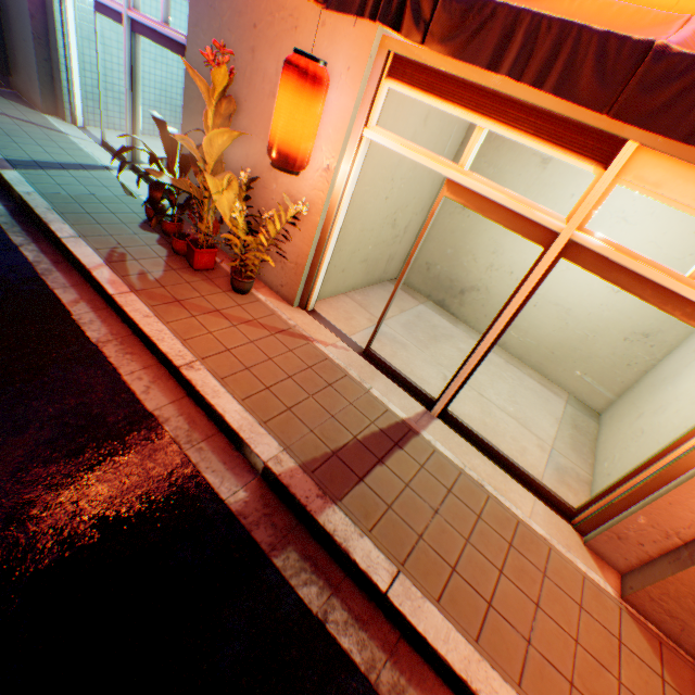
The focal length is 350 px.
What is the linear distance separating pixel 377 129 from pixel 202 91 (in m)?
2.06

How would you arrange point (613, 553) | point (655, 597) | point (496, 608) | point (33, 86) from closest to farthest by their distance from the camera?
point (496, 608) < point (655, 597) < point (613, 553) < point (33, 86)

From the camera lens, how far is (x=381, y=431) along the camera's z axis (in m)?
3.83

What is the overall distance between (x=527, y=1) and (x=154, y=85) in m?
9.50

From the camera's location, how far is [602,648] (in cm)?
282

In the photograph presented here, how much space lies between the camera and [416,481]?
3.47 metres

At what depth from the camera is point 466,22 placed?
2186mm

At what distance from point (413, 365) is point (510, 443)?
1.62 metres

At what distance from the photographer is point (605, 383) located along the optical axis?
5.71m

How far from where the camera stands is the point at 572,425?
532 cm

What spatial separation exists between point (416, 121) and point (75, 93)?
7772mm

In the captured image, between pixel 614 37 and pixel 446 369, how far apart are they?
399 cm

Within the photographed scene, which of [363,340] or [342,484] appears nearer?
[342,484]

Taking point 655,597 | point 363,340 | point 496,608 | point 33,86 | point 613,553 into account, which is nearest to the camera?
point 496,608

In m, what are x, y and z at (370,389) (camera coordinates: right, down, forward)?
(0.29, 0.52, 4.32)

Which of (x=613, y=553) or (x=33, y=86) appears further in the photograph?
(x=33, y=86)

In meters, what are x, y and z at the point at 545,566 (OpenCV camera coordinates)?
(1.84, 2.03, 3.23)

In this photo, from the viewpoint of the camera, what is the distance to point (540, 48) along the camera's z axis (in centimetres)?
202

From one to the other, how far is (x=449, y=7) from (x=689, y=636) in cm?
524

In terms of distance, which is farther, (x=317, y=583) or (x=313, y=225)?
(x=313, y=225)

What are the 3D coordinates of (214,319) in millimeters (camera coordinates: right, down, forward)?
(-1654, -344, 4320)

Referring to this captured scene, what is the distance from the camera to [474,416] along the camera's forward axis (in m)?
4.63

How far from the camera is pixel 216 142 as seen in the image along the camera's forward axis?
4.22m
